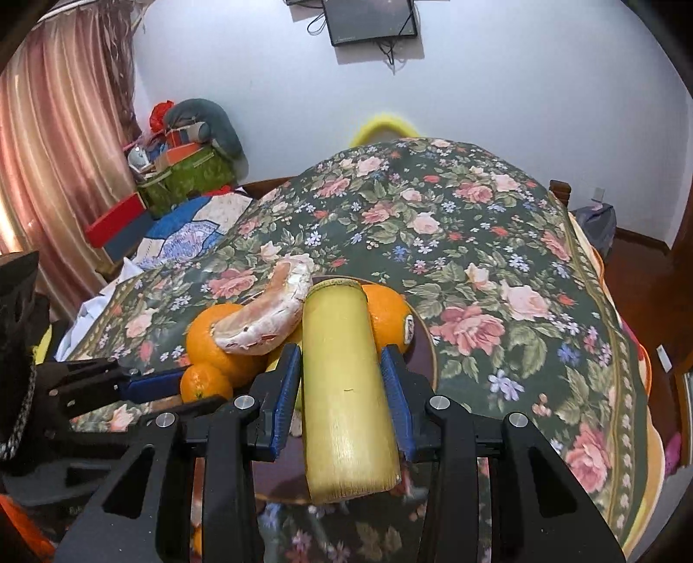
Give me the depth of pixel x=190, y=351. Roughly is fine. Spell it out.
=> One hundred seventy-three millimetres.
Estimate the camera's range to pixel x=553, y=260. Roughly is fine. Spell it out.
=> Two hundred forty-eight millimetres.
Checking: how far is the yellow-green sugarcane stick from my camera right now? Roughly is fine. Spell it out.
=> Ninety-eight millimetres.
